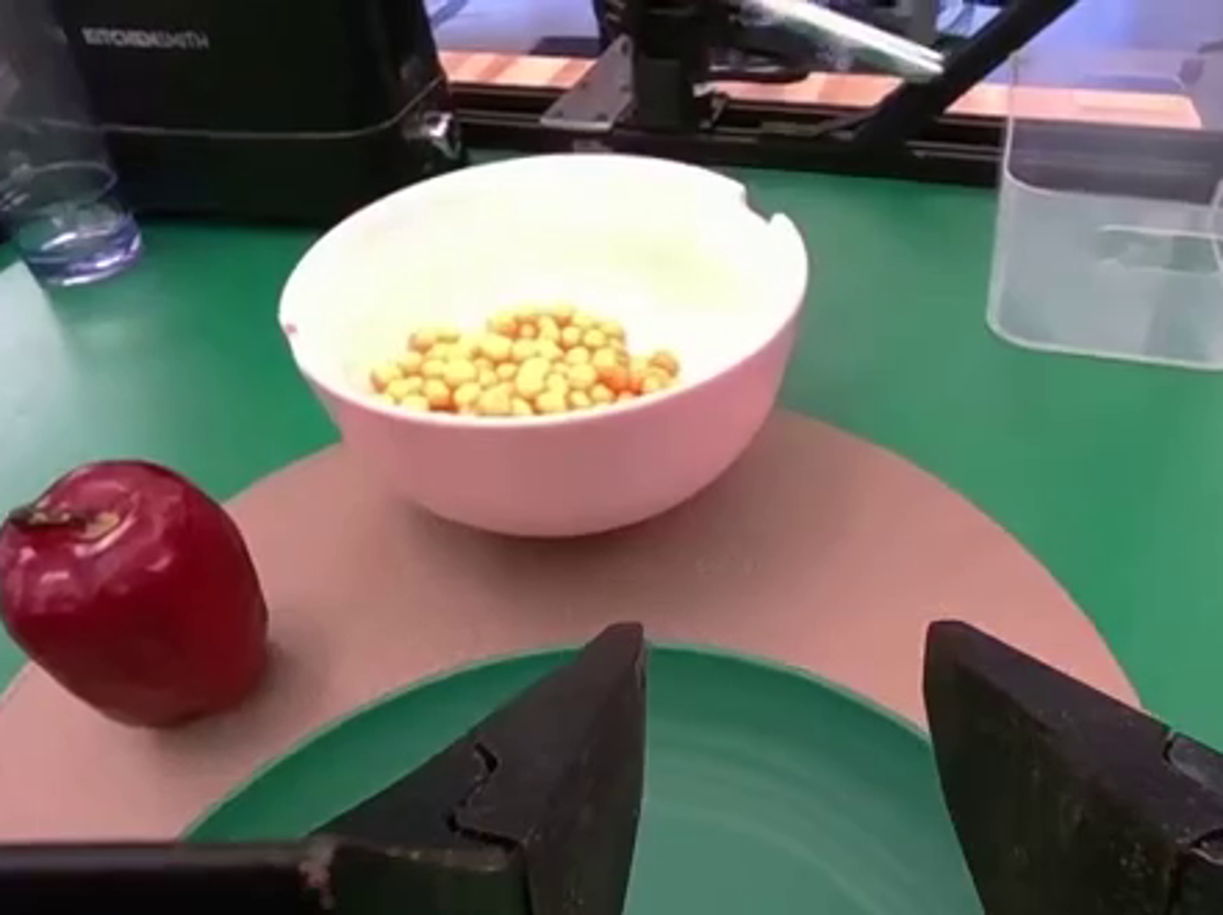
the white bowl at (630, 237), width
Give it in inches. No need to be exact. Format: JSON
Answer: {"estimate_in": 7}
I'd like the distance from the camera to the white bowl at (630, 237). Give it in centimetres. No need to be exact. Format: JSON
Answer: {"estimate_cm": 39}
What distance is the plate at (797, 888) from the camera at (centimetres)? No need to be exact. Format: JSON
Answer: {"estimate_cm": 24}
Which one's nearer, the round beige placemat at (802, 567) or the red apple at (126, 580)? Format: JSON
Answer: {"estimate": "red apple"}
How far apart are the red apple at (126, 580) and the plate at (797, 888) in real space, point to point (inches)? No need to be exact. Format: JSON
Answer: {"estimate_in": 8}
